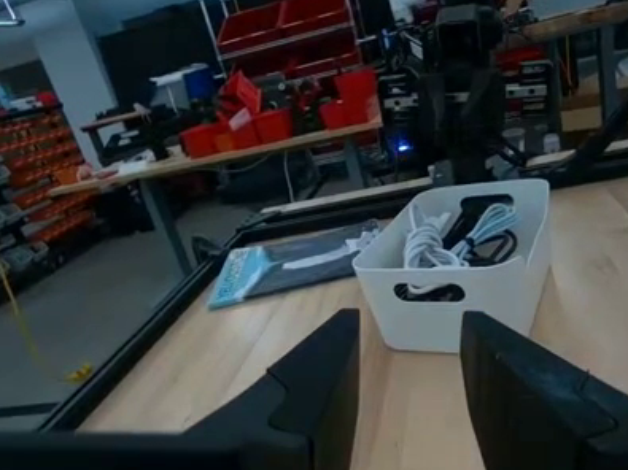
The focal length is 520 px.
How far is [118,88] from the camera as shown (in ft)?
18.364

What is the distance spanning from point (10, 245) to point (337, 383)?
4963 millimetres

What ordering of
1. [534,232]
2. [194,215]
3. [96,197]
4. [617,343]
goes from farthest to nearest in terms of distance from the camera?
[96,197] → [194,215] → [534,232] → [617,343]

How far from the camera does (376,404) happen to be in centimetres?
37.9

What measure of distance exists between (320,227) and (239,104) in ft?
6.607

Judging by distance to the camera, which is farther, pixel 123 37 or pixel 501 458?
pixel 123 37

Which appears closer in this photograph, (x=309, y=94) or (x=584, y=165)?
(x=584, y=165)

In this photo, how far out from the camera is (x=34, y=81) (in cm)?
547.8

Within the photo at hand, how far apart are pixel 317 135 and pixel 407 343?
215.9 cm

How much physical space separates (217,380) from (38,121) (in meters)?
5.311

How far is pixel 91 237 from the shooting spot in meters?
5.076

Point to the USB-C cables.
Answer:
(428,237)

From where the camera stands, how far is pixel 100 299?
3.694 meters

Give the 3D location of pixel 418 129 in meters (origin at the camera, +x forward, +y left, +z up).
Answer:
(0.562, -0.117, 0.117)

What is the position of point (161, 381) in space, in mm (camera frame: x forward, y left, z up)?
(505, 144, -140)

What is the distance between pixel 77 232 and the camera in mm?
4952

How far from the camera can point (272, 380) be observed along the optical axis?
7.3cm

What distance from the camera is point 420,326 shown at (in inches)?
15.83
